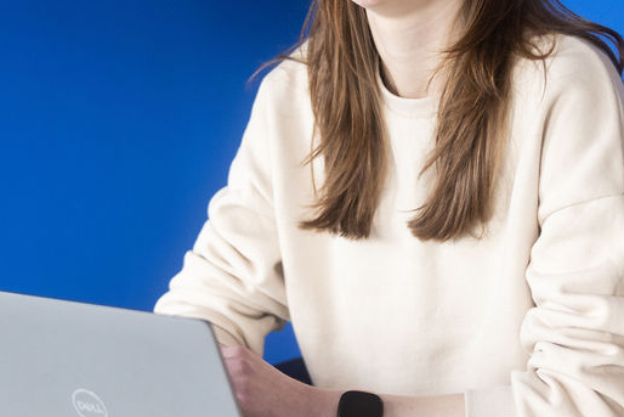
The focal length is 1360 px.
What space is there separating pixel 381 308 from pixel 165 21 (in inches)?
89.3

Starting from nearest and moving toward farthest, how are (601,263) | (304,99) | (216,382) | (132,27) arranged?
(216,382) < (601,263) < (304,99) < (132,27)

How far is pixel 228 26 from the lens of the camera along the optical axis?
12.9 ft

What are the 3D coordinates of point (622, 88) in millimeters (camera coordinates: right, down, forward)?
(361, -140, 1574)

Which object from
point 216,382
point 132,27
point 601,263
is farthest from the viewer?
point 132,27

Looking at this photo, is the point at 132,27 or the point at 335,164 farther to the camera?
the point at 132,27

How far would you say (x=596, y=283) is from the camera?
1412mm

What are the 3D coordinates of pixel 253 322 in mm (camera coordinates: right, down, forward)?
(-75, 145, 1736)

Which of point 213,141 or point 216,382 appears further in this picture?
point 213,141

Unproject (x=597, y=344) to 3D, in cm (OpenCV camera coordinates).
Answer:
(29, 14, 138)

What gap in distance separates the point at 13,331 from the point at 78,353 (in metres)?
0.07

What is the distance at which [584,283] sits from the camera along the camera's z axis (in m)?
1.42

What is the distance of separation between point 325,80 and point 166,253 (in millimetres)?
2220

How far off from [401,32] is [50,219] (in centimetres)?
212

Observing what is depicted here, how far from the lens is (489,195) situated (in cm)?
156

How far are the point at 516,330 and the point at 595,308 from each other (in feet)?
0.58

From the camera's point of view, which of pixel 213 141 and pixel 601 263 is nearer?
pixel 601 263

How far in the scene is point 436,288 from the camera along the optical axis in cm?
161

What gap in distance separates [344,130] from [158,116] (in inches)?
85.6

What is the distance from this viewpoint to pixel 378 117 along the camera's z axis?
1.66m

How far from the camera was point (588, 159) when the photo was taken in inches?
58.0

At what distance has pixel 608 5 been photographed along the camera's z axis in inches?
131

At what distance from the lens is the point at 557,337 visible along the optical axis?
1403 mm
